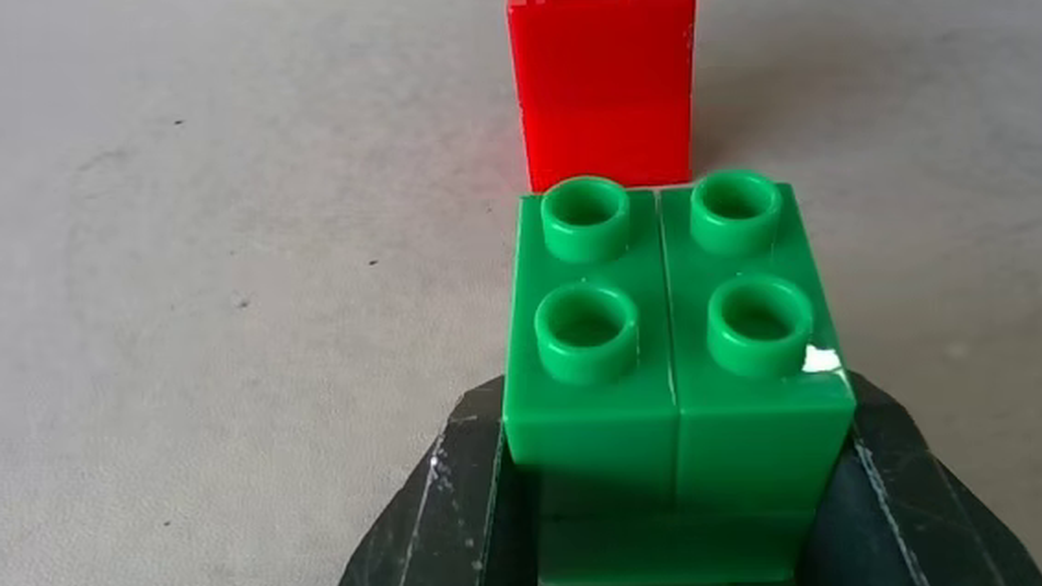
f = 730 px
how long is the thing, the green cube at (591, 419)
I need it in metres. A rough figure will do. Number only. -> 0.04
